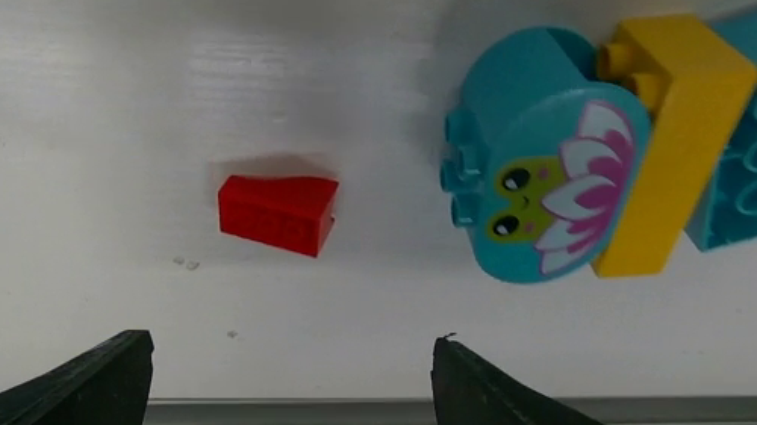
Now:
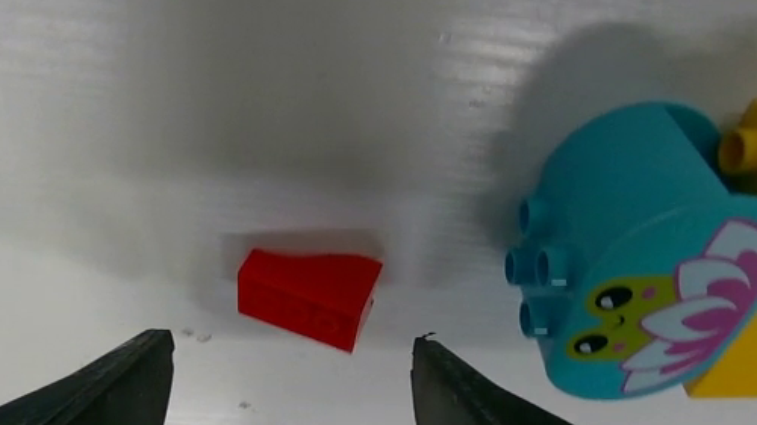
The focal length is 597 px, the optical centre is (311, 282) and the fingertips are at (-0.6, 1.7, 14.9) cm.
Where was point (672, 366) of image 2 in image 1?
[577, 245]
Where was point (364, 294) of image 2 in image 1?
[324, 202]
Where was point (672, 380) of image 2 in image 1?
[580, 259]
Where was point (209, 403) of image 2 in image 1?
[199, 335]
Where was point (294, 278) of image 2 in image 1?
[265, 195]
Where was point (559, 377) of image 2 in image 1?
[486, 261]
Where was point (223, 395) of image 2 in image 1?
[212, 325]
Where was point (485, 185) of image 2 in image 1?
[415, 106]
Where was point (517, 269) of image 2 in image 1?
[447, 178]
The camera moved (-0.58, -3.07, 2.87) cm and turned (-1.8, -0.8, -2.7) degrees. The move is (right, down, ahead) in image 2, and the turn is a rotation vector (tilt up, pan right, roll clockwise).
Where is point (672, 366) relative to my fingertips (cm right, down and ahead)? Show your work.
Match in image 1: (577, 245)
Lens distortion: small
Without the rotation = (577, 245) rotated by (1.8, 0.8, 2.7) degrees = (590, 239)
Shift in y = 239 − 366 = -127 px
Pixels from centre = 239 − 282 = -43 px
Depth = (focal length × move down − pixels from centre × move ahead) / shift = (597 × (-3.07) − (-43) × 2.87) / (-127) = (-1832.79 − (-123.41)) / (-127) = -1709.38 / (-127) = 13.5 cm
Right of the camera = (x − centre x) × depth / focal length = (672 − 311) × 13.5 / 597 = 8.2 cm
Down from the camera = (y − centre y) × depth / focal length = (366 − 282) × 13.5 / 597 = 1.9 cm
Offset = (right, down, depth) − fingertips = (8.2, 1.9, 13.5) − (-0.6, 1.7, 14.9) = (8.8, 0.2, -1.4) cm
Is that point where the fingertips would close? no
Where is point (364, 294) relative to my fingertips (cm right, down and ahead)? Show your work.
Match in image 1: (324, 202)
Lens distortion: small
Without the rotation = (324, 202) rotated by (1.8, 0.8, 2.7) degrees = (337, 184)
Shift in y = 184 − 294 = -110 px
Pixels from centre = 184 − 282 = -98 px
Depth = (focal length × move down − pixels from centre × move ahead) / shift = (597 × (-3.07) − (-98) × 2.87) / (-110) = (-1832.79 − (-281.26)) / (-110) = -1551.53 / (-110) = 14.1 cm
Right of the camera = (x − centre x) × depth / focal length = (364 − 311) × 14.1 / 597 = 1.3 cm
Down from the camera = (y − centre y) × depth / focal length = (294 − 282) × 14.1 / 597 = 0.3 cm
Offset = (right, down, depth) − fingertips = (1.3, 0.3, 14.1) − (-0.6, 1.7, 14.9) = (1.9, -1.4, -0.8) cm
Is that point where the fingertips would close? maybe
